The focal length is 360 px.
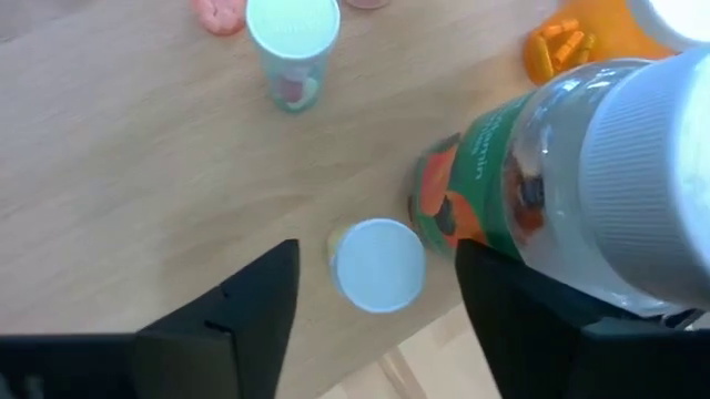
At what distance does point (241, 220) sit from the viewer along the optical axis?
0.16 meters

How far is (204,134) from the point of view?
0.521 ft

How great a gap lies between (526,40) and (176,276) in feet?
0.67

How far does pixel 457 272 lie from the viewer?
0.11m

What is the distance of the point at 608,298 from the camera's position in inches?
3.06

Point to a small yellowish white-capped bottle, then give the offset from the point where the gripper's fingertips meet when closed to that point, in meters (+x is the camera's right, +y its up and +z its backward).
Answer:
[378,264], offset (-0.003, -0.001, 0.003)

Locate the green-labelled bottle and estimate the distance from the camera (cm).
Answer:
(521,182), 8.3 cm

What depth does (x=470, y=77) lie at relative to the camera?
0.593 feet

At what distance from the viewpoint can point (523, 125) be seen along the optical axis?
87 millimetres

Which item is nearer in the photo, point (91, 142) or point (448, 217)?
point (448, 217)

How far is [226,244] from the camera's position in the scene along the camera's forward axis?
0.518 feet

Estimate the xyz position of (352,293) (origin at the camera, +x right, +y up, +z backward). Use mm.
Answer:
(0, -28, -105)

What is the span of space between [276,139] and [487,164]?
99 mm

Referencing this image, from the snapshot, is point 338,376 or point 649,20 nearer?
point 649,20

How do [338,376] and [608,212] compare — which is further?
[338,376]

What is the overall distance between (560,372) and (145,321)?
6.05 inches

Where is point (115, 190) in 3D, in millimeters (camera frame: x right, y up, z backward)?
(-100, 3, -152)

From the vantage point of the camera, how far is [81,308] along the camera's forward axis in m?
0.15

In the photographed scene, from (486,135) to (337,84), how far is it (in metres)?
0.09
